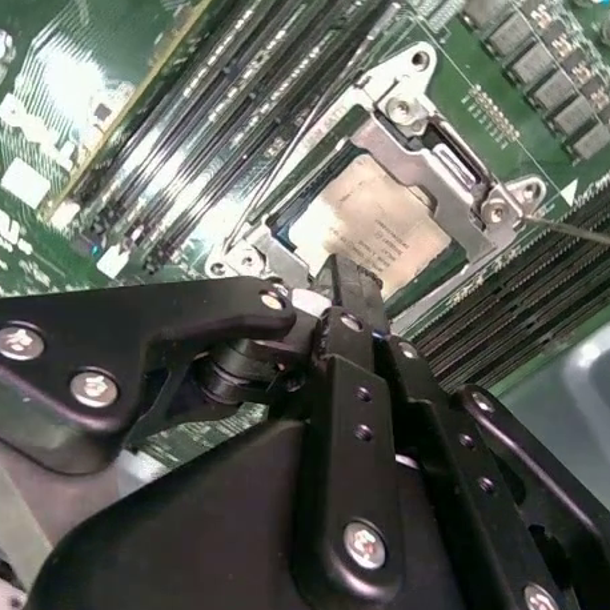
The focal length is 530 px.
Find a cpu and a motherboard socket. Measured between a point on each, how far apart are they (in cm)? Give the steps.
Cpu: at (376, 224), depth ≈ 17.4 cm
Motherboard socket: at (424, 128), depth ≈ 16.3 cm
Offset in the image plane ≈ 3.1 cm
Depth offset = 17.4 − 16.3 = 1.1 cm
Total distance = √(offset in the image plane² + depth offset²) = √(3.1² + 1.1²) = 3.3 cm
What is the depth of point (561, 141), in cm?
16.7
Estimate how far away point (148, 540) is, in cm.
6.0
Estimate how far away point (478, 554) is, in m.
0.073
